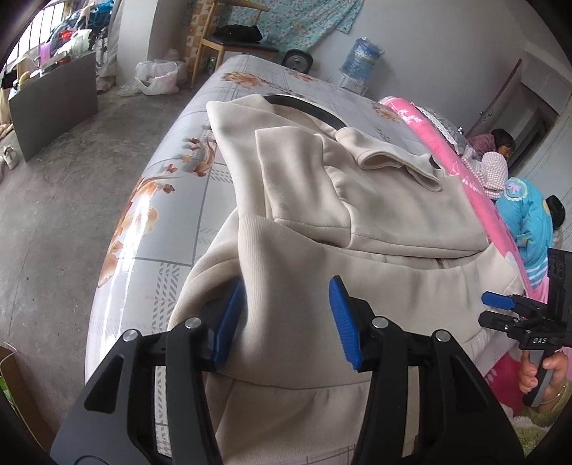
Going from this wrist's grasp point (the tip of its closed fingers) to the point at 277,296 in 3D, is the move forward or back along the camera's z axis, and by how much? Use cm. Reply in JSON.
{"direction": "back", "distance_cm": 2.5}

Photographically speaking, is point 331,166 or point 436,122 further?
point 436,122

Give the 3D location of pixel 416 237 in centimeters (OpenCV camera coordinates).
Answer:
(12.9, 0.9, 19.4)

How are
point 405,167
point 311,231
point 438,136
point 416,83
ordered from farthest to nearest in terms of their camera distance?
1. point 416,83
2. point 438,136
3. point 405,167
4. point 311,231

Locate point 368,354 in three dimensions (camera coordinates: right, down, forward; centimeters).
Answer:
(2.8, 4.4, 6.3)

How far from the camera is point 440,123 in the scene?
672mm

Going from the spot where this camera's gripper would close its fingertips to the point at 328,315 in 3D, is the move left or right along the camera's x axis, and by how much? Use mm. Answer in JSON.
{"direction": "right", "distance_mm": 24}

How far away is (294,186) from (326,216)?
0.109 ft

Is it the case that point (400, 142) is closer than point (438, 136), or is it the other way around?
point (400, 142)

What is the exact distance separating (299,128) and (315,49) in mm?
1934

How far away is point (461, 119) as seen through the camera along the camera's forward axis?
1829mm

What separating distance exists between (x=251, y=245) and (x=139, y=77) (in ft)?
5.116

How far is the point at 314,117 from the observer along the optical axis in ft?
0.873

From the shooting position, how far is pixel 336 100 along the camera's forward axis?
0.450 m

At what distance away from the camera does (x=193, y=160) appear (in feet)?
0.560

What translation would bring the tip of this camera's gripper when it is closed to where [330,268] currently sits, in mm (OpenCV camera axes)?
(28, -9, 7)

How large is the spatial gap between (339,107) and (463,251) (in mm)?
367

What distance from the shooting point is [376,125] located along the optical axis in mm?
442

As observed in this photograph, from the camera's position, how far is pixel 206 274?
10.4cm

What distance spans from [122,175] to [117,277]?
816mm

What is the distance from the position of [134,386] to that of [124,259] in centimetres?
9.5

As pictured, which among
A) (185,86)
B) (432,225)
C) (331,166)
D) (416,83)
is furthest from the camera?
(416,83)

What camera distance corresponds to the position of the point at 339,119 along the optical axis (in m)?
0.257

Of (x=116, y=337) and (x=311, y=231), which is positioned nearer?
(x=116, y=337)

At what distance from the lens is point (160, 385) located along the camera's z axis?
7.4 centimetres

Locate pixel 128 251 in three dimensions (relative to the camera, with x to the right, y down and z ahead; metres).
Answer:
(-0.103, 0.015, 0.115)

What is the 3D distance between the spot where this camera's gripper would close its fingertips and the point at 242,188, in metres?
0.072
